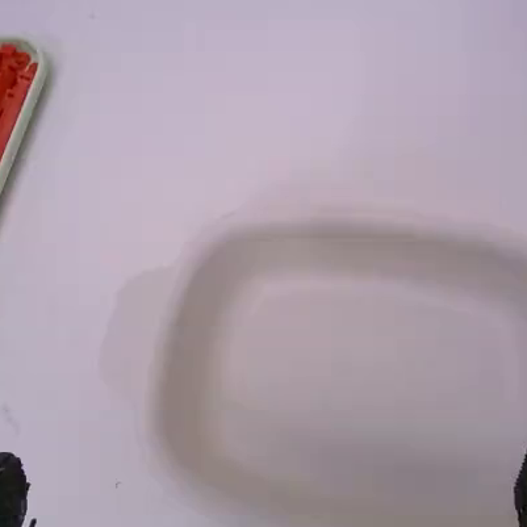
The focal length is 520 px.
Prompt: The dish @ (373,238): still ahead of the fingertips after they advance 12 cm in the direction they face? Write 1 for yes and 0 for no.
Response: 1

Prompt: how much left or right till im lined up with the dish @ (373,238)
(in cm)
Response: Right: 4.9 cm.

